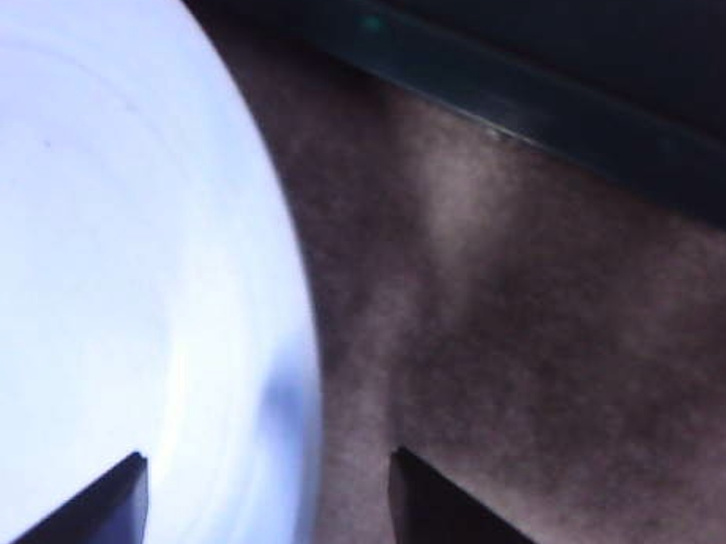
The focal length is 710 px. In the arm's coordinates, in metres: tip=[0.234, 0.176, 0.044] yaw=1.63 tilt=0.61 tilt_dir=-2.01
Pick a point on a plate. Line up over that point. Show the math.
Plate: pixel (26, 265)
Where the gripper would land: (300, 456)
Gap right in the image ≈ -0.070 m
Gap up in the image ≈ 0.033 m
Image right, in the arm's axes = (cos(yaw), sin(yaw)) = (cos(1.63), sin(1.63)) = (-0.059, 0.998)
Image up, in the arm's axes = (-sin(yaw), cos(yaw)) = (-0.998, -0.059)
Move = gap right × image right + gap up × image up = -0.070 × (-0.059, 0.998) + 0.033 × (-0.998, -0.059) = (-0.029, -0.072) m
Target = tip + move = (0.234, 0.176) + (-0.029, -0.072) = (0.205, 0.104) m
Distance to move = √((-0.029)² + (-0.072)²) = 0.078 m
Lined up to begin with (within 0.02 m)? 0.078 ≥ 0.02, so no
